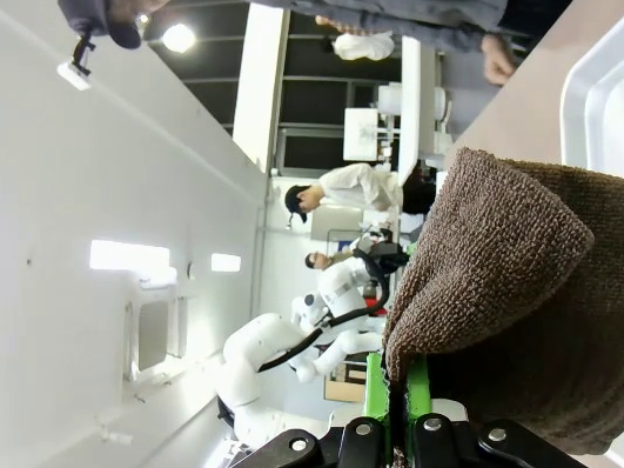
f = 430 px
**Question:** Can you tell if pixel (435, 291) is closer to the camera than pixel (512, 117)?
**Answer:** Yes.

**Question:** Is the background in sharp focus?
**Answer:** No, the background looks somewhat soft and blurry.

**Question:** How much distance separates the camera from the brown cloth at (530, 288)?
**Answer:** Looks like 10.2 centimetres.

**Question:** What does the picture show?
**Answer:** A gripper with green fingers holds a brown cloth in a bright room, with white robot arms and several people in the background.

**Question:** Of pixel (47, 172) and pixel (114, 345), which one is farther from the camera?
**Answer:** The farther one is pixel (114, 345).

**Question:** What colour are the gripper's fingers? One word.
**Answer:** Green

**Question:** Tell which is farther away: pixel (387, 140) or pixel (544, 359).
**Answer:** Pixel (387, 140) is the more distant one.

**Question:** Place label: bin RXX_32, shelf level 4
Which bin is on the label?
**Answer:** The label gives bin RXX_32.

